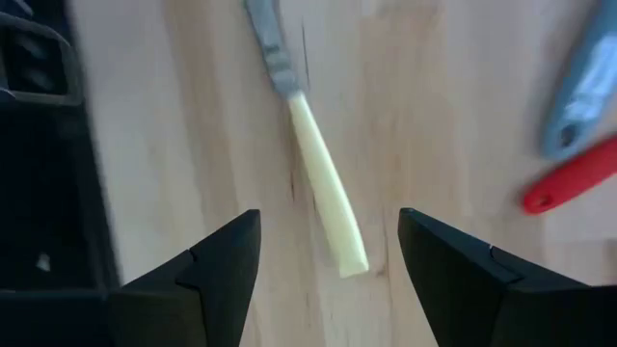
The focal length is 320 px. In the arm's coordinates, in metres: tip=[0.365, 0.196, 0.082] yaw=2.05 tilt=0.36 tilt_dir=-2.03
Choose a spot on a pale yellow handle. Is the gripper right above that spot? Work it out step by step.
Pale yellow handle: pixel (333, 203)
Going straight down, the gripper lands at: (353, 192)
Offset right in the image ≈ -0.013 m
Offset up in the image ≈ -0.007 m
Image right, in the arm's axes = (cos(yaw), sin(yaw)) = (cos(2.05), sin(2.05)) = (-0.461, 0.887)
Image up, in the arm's axes = (-sin(yaw), cos(yaw)) = (-0.887, -0.461)
Move = offset right · image right + offset up · image up = -0.013 · (-0.461, 0.887) + (-0.007) · (-0.887, -0.461) = (0.012, -0.008) m
Target = tip + move = (0.365, 0.196) + (0.012, -0.008) = (0.377, 0.188) m
Distance to move = √(0.012² + (-0.008)²) = 0.014 m
Lined up (within 0.02 m)? 0.014 < 0.02, so yes
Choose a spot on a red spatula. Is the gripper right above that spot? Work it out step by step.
Red spatula: pixel (592, 167)
Going straight down, the gripper lands at: (353, 192)
Offset right in the image ≈ 0.124 m
Offset up in the image ≈ 0.017 m
Image right, in the arm's axes = (cos(yaw), sin(yaw)) = (cos(2.05), sin(2.05)) = (-0.461, 0.887)
Image up, in the arm's axes = (-sin(yaw), cos(yaw)) = (-0.887, -0.461)
Move = offset right · image right + offset up · image up = 0.124 · (-0.461, 0.887) + 0.017 · (-0.887, -0.461) = (-0.072, 0.102) m
Target = tip + move = (0.365, 0.196) + (-0.072, 0.102) = (0.293, 0.298) m
Distance to move = √((-0.072)² + 0.102²) = 0.125 m
Lined up (within 0.02 m)? 0.125 ≥ 0.02, so no
